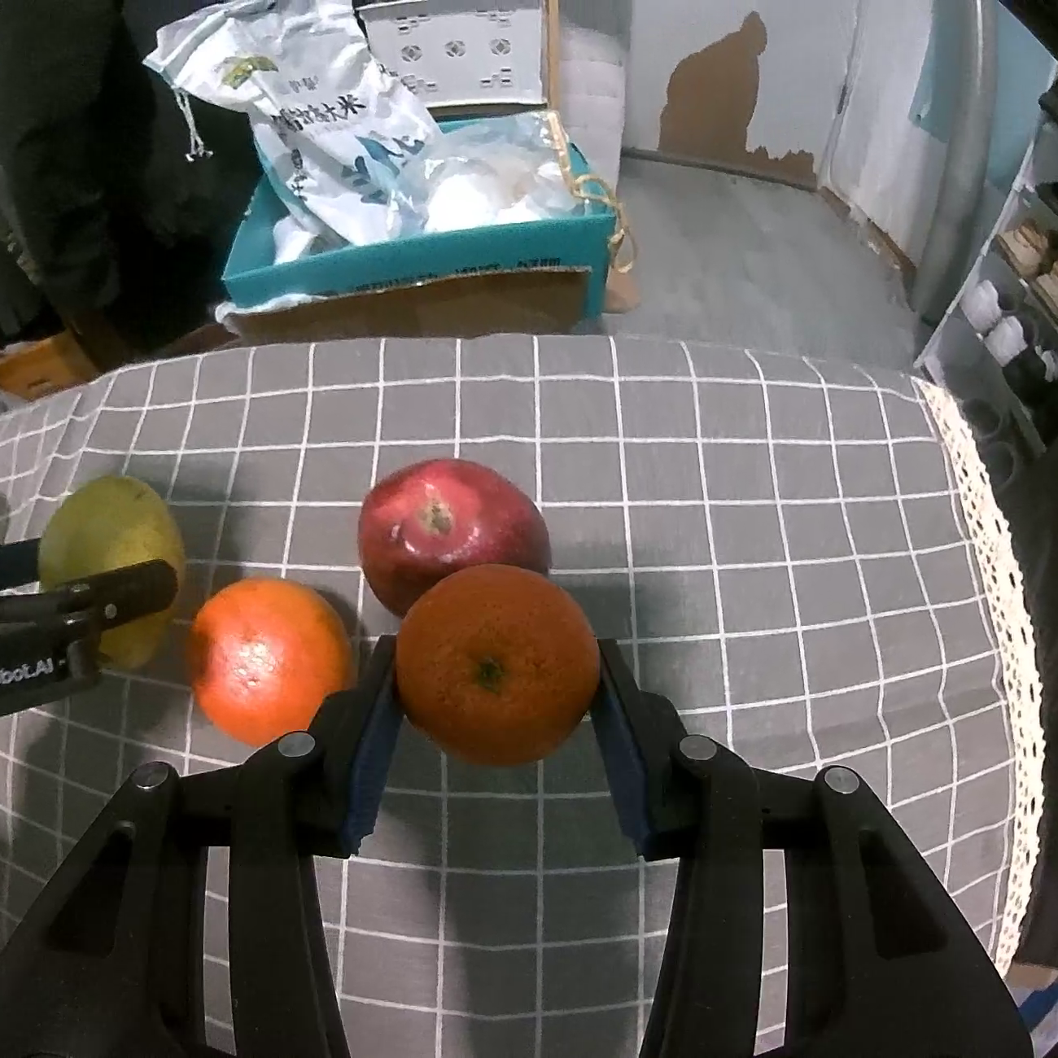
With left and right reversed by mistake, which of the yellow-green fruit @ [112, 523] or the larger orange @ [497, 655] would be picked as 'the one on the right'?
=> the yellow-green fruit
If the photo were cut vertically halfway between the small orange @ [266, 644] and the red apple, would the red apple be on the right or left piece?
=> right
Would pushing the yellow-green fruit @ [112, 523] to the right, as seen from the camera, move it toward the larger orange @ [497, 655]?
=> yes
Looking from the camera, on which side of the small orange @ [266, 644] would you fail to find the red apple, left or right?
=> left
If depth keying removed only the more distant of the larger orange @ [497, 655] and the small orange @ [266, 644], would the small orange @ [266, 644] disappear from the picture?
=> yes
If a photographer sorted just the larger orange @ [497, 655] and the small orange @ [266, 644] into near and far layers, would the larger orange @ [497, 655] go in the background or the foreground?
=> the foreground
